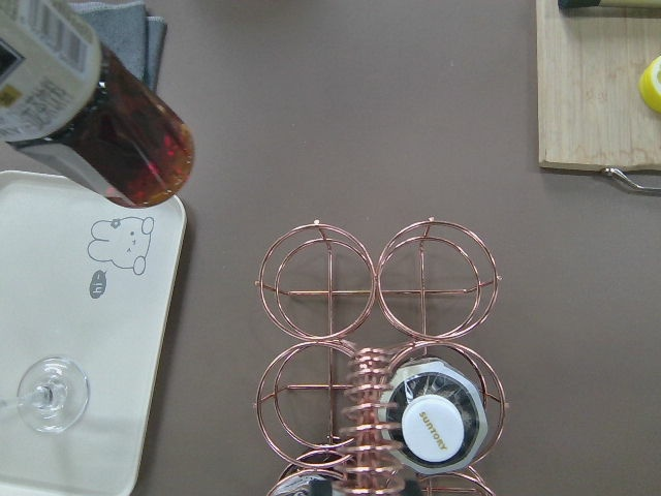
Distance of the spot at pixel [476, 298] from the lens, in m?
0.464 meters
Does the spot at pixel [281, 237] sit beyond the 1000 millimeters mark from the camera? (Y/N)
N
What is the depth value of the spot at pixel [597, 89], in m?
0.491 meters
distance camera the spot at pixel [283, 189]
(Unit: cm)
49.1 centimeters
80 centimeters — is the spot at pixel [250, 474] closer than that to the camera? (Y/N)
Y
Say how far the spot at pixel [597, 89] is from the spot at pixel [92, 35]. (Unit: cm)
47.5 centimeters
